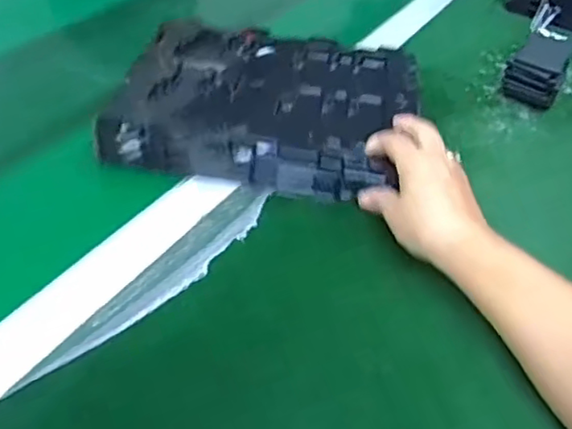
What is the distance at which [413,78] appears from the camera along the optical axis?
63.9 cm

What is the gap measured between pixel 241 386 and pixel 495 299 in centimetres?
17.9

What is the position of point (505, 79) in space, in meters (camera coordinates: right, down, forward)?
(0.246, -0.151, 0.701)

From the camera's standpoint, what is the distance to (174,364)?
1.341 feet

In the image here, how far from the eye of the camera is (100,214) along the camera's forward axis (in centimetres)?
56.9

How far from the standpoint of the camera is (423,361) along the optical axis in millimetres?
424

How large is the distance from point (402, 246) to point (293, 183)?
108 millimetres

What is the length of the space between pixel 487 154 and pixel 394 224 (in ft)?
0.61

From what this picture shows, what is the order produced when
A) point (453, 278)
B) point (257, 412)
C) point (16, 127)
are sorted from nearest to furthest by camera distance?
point (257, 412), point (453, 278), point (16, 127)

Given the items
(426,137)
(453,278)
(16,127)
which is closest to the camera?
(453,278)

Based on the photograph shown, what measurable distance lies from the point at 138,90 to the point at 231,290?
0.753ft

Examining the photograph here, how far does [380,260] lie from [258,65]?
0.26 m

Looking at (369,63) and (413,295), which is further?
(369,63)

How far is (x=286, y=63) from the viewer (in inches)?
25.19

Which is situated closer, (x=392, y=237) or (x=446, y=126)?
(x=392, y=237)

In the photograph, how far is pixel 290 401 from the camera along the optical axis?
1.310 feet

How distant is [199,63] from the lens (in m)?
0.63

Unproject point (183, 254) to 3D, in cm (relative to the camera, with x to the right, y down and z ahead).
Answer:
(-7.7, 3.0, 48.0)

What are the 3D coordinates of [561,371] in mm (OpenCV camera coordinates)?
(172, 98, 393)

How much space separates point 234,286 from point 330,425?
12.4 centimetres

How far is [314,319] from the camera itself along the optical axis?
444 millimetres

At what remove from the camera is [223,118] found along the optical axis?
22.07 inches

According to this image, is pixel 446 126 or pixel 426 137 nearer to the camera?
pixel 426 137
